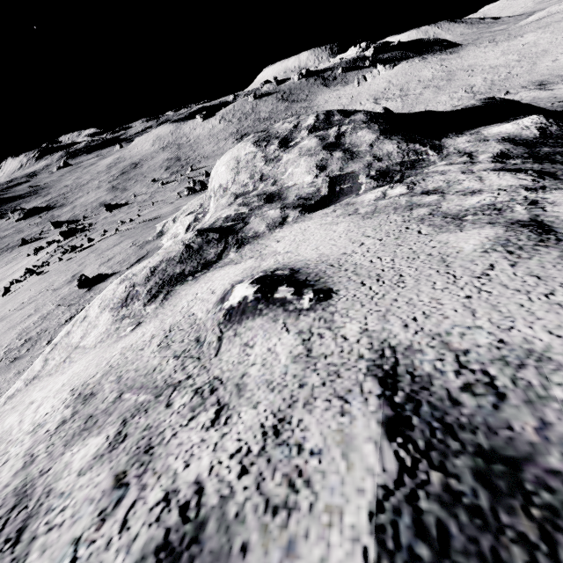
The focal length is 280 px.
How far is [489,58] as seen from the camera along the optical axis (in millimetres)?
47719

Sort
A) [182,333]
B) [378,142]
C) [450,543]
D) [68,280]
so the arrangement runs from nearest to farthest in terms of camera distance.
[450,543]
[182,333]
[378,142]
[68,280]

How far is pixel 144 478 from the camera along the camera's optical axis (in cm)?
113

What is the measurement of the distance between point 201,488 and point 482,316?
1422 millimetres

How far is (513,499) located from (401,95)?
2699 inches

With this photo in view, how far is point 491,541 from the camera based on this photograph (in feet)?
2.34

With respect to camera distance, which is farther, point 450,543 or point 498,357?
point 498,357

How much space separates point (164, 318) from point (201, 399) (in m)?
1.38

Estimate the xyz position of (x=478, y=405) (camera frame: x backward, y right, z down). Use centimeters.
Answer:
(-102, 71, 45)

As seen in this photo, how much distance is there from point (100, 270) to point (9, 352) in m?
3.30

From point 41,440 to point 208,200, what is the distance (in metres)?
6.42

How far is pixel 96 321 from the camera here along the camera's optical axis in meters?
3.50

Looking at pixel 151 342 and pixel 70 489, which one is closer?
pixel 70 489

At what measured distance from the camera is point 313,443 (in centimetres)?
104

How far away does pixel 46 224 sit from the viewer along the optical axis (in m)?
55.2

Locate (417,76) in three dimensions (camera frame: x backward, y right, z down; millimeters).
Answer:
(-57844, 27928, -42208)

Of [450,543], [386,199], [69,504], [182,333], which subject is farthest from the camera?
[386,199]

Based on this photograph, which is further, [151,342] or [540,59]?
[540,59]

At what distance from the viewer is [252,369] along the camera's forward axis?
151cm

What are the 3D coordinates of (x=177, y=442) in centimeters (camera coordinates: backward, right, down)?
(-125, -46, 71)

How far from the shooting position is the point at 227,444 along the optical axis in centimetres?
115

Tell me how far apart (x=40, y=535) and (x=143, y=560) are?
540mm

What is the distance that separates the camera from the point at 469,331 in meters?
1.30
